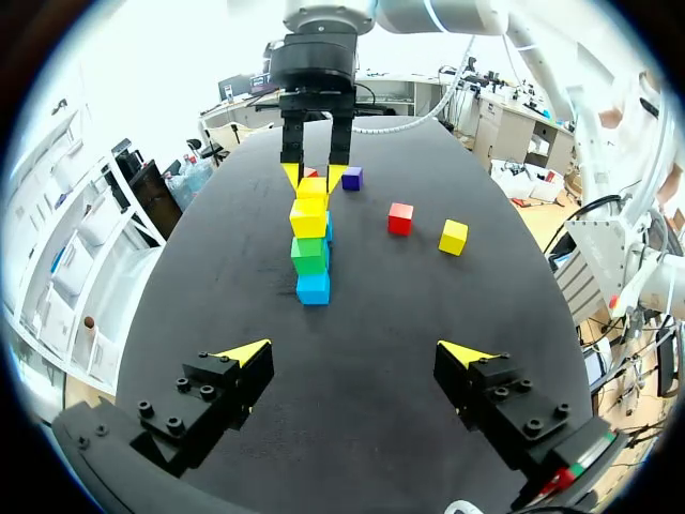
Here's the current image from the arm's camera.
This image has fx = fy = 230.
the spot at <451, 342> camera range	21.1 centimeters
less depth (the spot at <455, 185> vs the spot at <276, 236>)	the spot at <276, 236>
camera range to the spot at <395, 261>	28.0 centimeters
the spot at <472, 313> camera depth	22.8 centimeters
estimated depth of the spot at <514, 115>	120.6 centimeters
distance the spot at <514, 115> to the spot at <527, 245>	184.5 centimeters
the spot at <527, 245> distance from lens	28.2 centimeters
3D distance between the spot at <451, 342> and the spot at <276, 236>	27.3 centimeters
